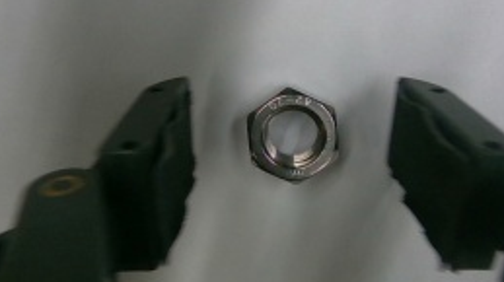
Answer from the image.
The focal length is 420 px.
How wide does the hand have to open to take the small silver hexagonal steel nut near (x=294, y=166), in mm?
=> I'd put it at 21 millimetres.
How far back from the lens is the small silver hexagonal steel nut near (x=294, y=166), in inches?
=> Its depth is about 4.1 inches.
